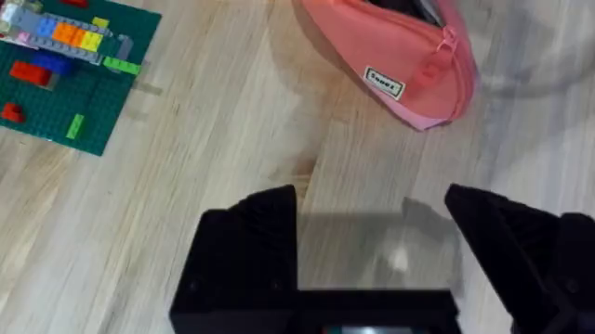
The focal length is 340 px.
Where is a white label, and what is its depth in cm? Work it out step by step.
Location: (393, 87)
Edge pixels: (364, 73), (401, 92)
Size in the image = √((401 - 364)² + (92 - 73)²) = 42 px
Real size ≈ 3.6 cm
Distance from the camera = focal length × real size / size in the image = 340 × 3.6 / 42 = 29.1 cm
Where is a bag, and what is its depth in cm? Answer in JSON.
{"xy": [400, 38], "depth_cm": 25.3}
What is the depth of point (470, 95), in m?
0.27
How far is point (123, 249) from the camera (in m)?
0.31
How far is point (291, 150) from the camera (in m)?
0.32
